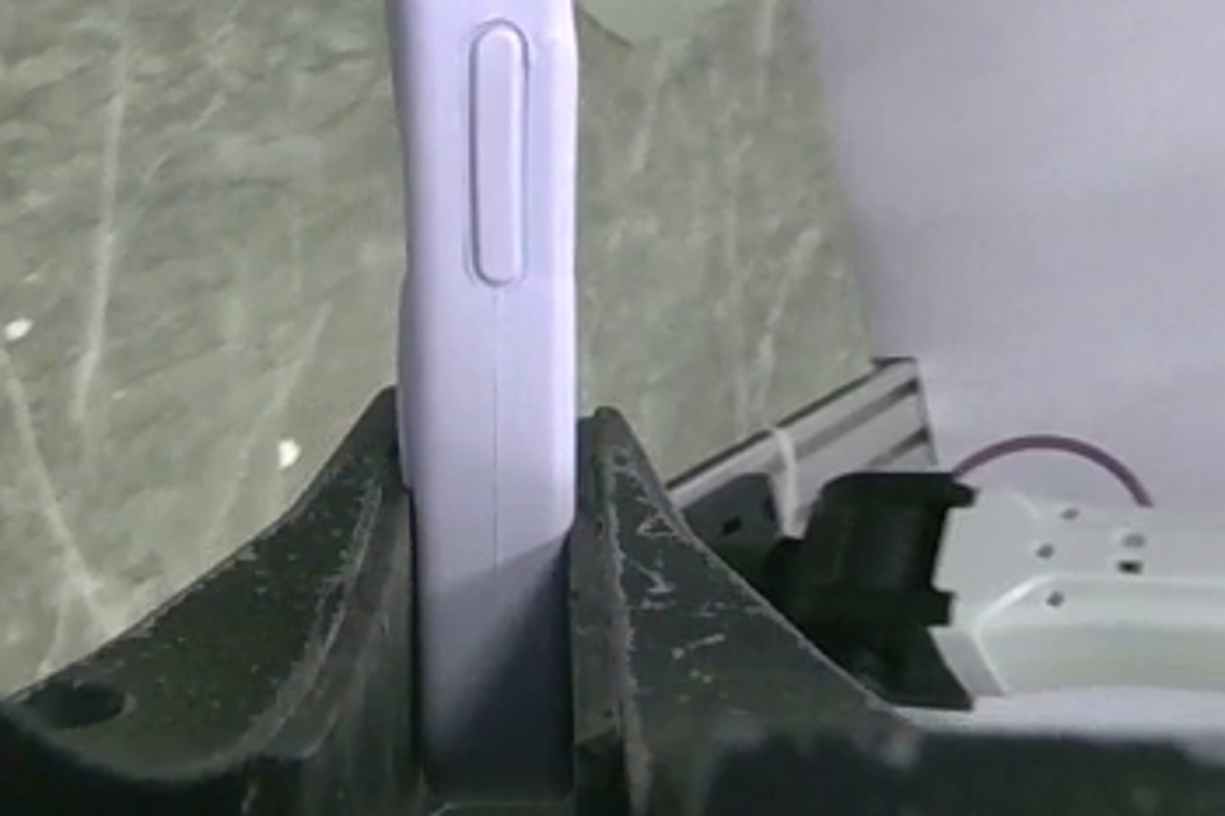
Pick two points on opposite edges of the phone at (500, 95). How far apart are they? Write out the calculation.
Physical span ≈ 1.2 cm
Edge pixels: (398, 100), (576, 93)
Span in pixels = √((576 - 398)² + (100 - 93)²) = 178 px
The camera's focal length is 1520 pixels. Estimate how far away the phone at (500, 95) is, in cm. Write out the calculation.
Distance from the camera = focal length × physical span / span in pixels = 1520 × 1.2 / 178 = 10.2 cm
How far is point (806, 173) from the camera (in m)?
0.819
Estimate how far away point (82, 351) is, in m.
0.446
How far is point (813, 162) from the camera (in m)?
0.826
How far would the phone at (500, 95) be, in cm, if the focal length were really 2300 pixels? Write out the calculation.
Distance from the camera = focal length × physical span / span in pixels = 2300 × 1.2 / 178 = 15.5 cm
